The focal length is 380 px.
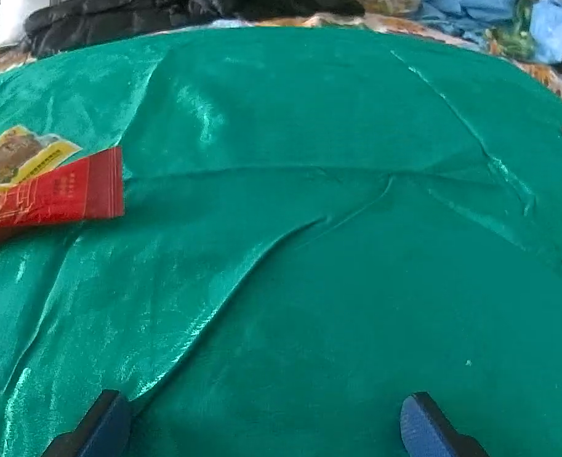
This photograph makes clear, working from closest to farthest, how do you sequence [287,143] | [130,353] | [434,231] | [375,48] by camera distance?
[130,353] → [434,231] → [287,143] → [375,48]

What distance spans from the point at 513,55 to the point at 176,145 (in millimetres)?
955

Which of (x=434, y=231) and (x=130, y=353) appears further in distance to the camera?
(x=434, y=231)

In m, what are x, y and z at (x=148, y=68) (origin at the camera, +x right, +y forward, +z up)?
(-0.125, 0.334, 0.162)

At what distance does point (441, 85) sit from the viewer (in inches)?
12.56

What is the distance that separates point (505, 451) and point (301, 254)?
110 mm

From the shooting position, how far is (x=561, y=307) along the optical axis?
0.457 ft

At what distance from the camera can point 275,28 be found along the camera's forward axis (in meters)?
0.440

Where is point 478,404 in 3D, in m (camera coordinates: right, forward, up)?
(0.070, 0.108, -0.058)

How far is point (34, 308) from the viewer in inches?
5.20

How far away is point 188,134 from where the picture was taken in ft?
0.752

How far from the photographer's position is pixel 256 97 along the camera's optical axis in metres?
0.269

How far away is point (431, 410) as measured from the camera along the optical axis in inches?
3.61

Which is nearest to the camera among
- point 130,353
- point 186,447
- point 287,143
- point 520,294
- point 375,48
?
point 186,447

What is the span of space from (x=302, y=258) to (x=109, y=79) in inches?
11.40

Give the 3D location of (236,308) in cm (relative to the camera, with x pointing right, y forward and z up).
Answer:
(-1.6, 13.6, -2.9)

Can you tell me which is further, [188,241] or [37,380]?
[188,241]

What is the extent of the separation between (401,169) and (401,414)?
0.455ft

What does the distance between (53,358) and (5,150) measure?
189 mm

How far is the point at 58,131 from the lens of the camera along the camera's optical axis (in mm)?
248

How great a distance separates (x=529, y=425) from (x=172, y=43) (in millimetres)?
466

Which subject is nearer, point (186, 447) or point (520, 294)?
point (186, 447)

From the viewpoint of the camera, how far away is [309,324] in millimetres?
132
